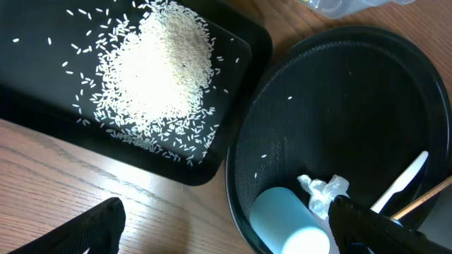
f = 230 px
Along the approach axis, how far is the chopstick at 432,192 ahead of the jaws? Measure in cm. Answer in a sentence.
Measured along the approach axis, the fingertips are short of the chopstick at 432,192 by 20.4 cm.
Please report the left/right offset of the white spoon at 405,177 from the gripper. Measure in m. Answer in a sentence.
For the fingers to line up with the white spoon at 405,177, the hand should shift 0.281 m right.
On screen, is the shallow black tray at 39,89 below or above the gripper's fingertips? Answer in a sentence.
The shallow black tray at 39,89 appears above the gripper's fingertips in the shot.
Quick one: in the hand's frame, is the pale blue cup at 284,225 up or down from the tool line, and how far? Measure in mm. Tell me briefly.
Move the gripper 137 mm down.
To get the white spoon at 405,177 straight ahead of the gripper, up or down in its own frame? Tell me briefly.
It's down in the gripper's frame.
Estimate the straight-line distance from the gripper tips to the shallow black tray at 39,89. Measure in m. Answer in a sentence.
The distance from the fingertips to the shallow black tray at 39,89 is 0.248 m.
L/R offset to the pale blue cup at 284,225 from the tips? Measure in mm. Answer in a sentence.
Measured left/right from the fingertips, the pale blue cup at 284,225 sits 64 mm right.
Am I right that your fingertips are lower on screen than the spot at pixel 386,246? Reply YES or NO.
NO.
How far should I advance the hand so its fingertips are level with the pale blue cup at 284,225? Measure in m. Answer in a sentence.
Moving straight along its axis, the tool tip reaches the level of the pale blue cup at 284,225 after 0.110 m.
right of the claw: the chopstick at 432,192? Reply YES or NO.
YES.
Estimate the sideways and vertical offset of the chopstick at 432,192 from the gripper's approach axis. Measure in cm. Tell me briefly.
It's 32.1 cm right and 17.6 cm down.
